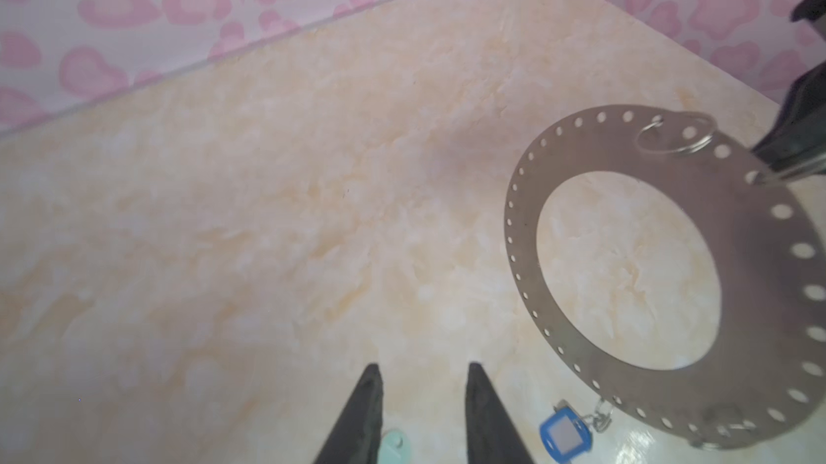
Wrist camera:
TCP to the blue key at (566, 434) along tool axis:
8.5 cm
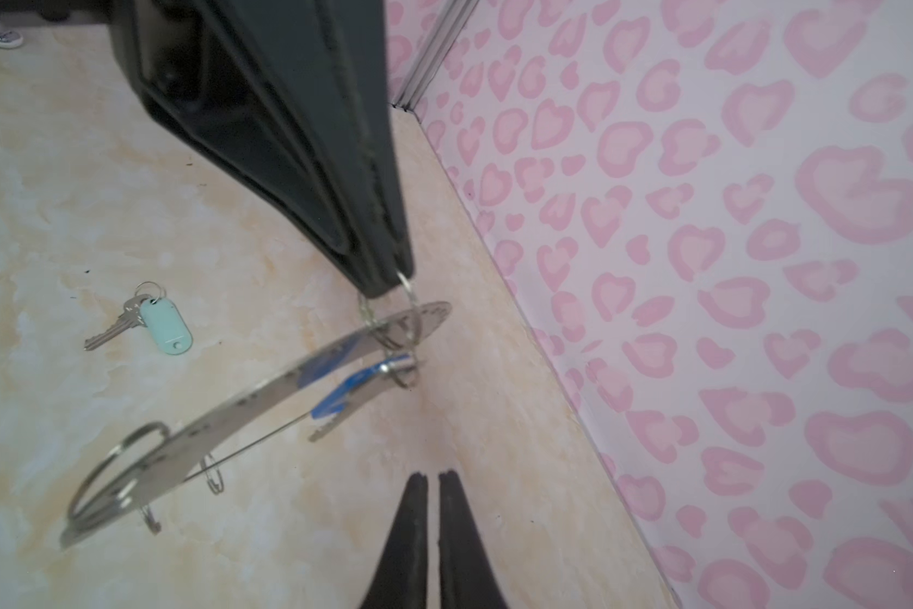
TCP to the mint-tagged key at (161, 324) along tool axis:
17.8 cm
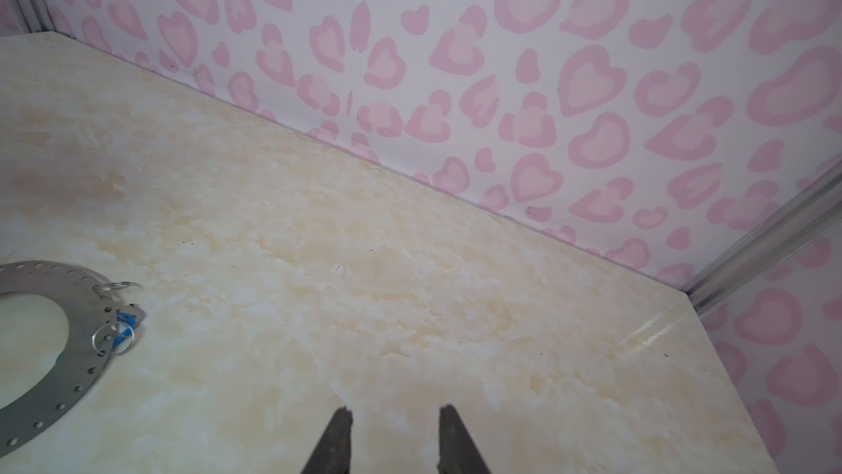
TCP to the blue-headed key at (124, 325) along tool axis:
12.7 cm
